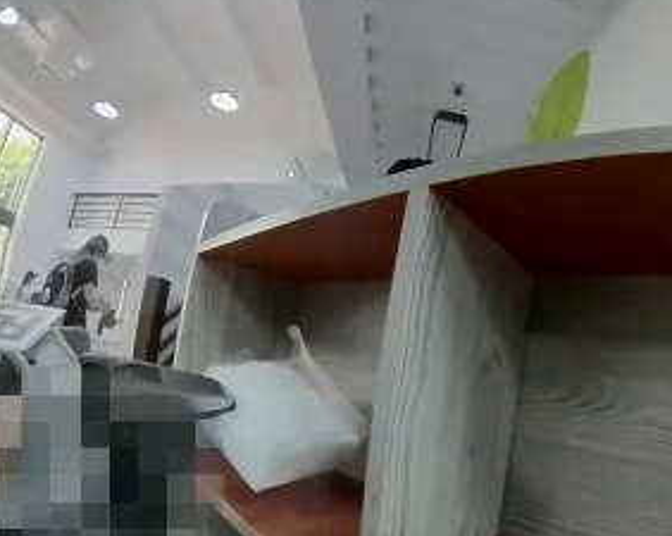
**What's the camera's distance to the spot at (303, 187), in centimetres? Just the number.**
604.5

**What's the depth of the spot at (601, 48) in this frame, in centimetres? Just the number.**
122.6

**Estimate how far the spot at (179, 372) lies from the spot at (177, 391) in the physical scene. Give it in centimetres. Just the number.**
1.7

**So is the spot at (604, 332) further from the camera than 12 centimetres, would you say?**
yep

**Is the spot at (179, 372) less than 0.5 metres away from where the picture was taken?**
yep

